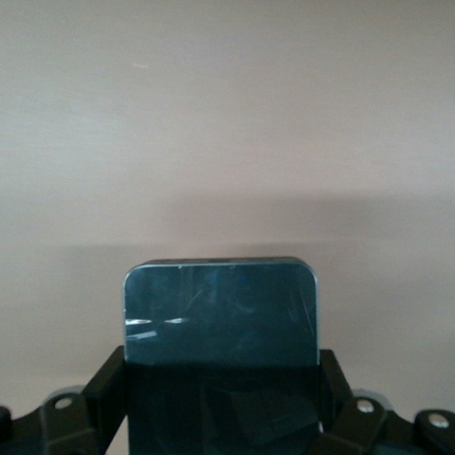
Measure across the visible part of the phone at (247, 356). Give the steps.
Actual size ≈ 7.4 cm
Opposite edges: (125, 359), (319, 355)
Apparent size = √((319 - 125)² + (359 - 355)²) = 194 px
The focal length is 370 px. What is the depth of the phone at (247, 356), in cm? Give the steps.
Distance from the camera = focal length · actual size / apparent size = 370 · 7.4 / 194 = 14.1 cm
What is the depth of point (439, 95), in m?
0.239
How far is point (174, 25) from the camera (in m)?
0.221
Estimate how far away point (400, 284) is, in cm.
25.6
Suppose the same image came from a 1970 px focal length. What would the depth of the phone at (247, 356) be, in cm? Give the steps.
Distance from the camera = focal length · actual size / apparent size = 1970 · 7.4 / 194 = 75.1 cm
